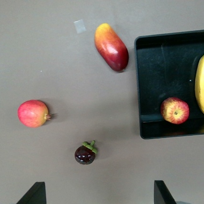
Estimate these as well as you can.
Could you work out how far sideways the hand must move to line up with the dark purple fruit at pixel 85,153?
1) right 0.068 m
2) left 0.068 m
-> 2
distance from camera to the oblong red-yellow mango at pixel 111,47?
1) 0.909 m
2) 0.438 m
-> 2
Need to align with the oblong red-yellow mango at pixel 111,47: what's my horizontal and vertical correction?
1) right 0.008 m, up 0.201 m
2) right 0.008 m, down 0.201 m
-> 1
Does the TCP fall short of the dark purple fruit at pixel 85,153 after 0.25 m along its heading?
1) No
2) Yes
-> 2
